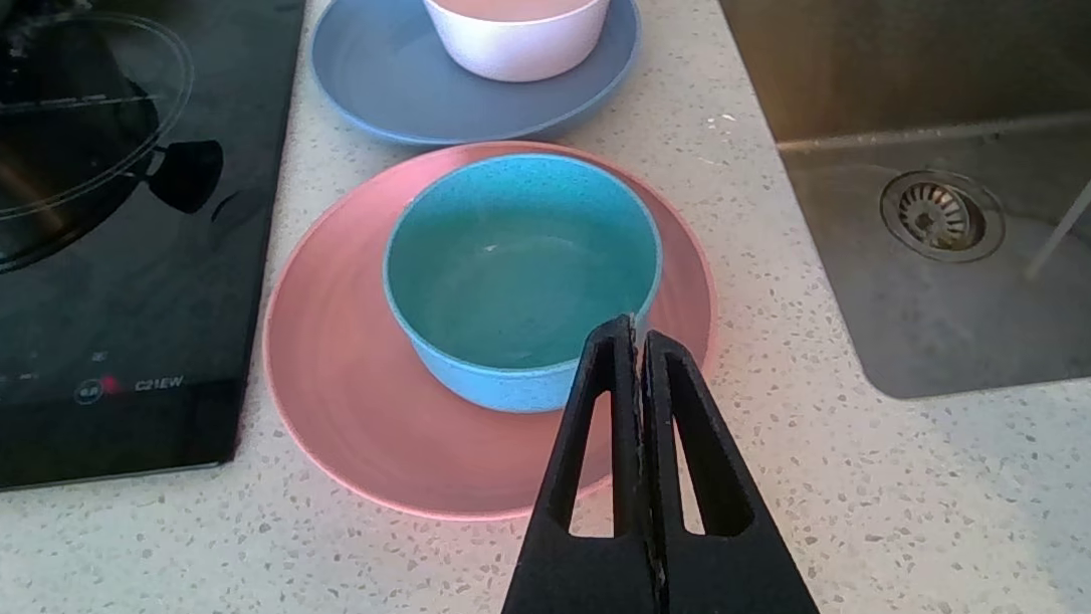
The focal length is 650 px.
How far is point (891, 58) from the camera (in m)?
0.59
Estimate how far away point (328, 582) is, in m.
0.26
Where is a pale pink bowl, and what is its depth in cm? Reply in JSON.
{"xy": [516, 35], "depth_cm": 35.5}
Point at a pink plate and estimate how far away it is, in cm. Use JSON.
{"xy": [366, 402], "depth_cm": 28.5}
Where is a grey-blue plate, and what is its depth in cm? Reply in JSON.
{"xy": [396, 84], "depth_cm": 38.0}
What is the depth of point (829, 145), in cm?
66.0
